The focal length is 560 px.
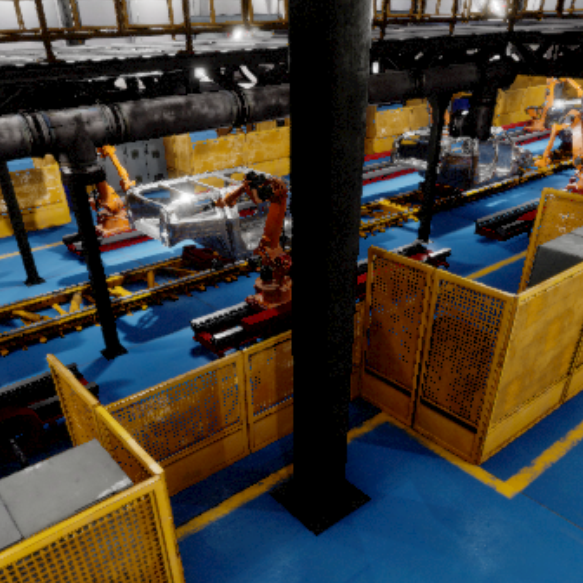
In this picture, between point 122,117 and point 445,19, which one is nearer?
point 122,117

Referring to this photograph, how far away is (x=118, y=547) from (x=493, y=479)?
465 centimetres

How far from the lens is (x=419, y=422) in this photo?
23.5 feet

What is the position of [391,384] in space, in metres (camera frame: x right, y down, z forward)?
(1.35, 1.29, 7.40)

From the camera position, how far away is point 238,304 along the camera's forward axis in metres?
9.96

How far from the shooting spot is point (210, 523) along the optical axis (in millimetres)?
5774

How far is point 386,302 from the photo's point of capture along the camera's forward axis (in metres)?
7.13

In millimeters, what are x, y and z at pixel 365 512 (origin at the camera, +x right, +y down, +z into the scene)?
(833, 2493, 5900)

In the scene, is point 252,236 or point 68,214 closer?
point 252,236

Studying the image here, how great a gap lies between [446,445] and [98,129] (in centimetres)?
599

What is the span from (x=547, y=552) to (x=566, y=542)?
28 centimetres

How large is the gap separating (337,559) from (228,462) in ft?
6.33

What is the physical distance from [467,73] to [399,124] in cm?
1140

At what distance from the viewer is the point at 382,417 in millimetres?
7518

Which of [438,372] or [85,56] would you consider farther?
[85,56]

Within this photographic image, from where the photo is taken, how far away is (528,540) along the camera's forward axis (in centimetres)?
552

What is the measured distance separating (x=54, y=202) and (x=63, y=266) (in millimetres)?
3316

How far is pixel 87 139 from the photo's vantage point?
7.46m

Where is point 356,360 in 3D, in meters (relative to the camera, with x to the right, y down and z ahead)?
(0.91, 1.00, 7.72)

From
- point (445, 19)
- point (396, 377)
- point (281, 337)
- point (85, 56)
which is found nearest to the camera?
point (281, 337)

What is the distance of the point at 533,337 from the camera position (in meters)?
6.35

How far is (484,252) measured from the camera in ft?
43.3

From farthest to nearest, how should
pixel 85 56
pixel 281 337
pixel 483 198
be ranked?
pixel 483 198 → pixel 85 56 → pixel 281 337
